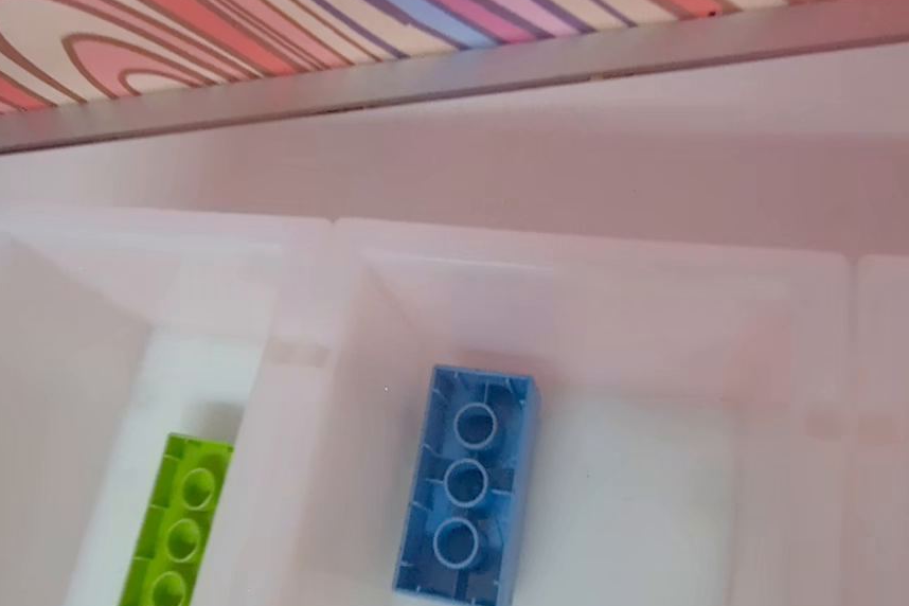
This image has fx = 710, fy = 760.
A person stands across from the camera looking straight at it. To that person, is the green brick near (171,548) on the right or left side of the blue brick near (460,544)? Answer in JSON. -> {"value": "right"}
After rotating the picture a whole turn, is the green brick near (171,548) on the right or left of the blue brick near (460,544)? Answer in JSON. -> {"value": "left"}
